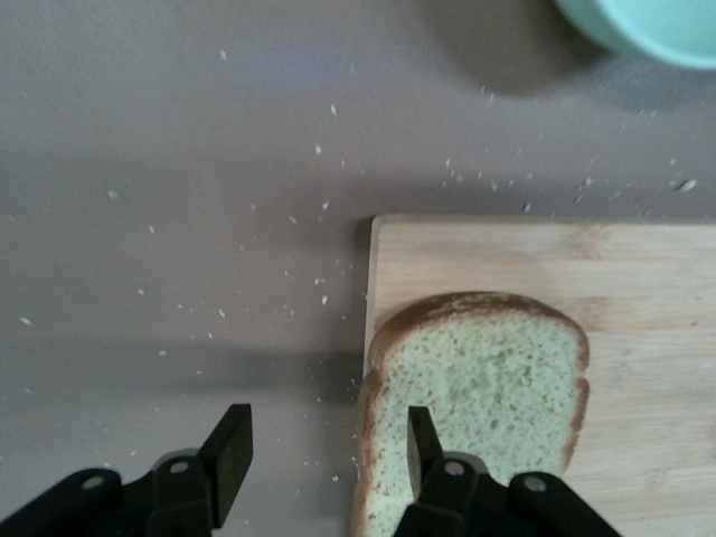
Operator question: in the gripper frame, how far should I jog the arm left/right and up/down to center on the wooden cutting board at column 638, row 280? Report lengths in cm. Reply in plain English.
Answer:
The alignment correction needed for the wooden cutting board at column 638, row 280 in the end effector's frame is 14.5 centimetres right and 5.0 centimetres up.
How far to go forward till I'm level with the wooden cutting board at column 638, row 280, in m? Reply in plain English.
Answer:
Counting only the direction the gripper points, the wooden cutting board at column 638, row 280 is ahead of the jaw tips by 0.047 metres.
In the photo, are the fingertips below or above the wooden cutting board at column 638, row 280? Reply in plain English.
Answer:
The fingertips appear below the wooden cutting board at column 638, row 280 in the photo.
